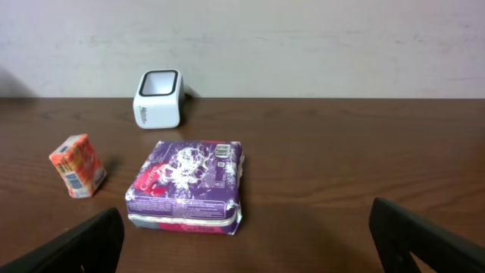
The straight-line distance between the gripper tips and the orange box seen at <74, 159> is thirty centimetres.
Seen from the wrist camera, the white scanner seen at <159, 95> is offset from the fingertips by sixteen centimetres to the left.
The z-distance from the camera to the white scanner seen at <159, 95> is forty-six centimetres.
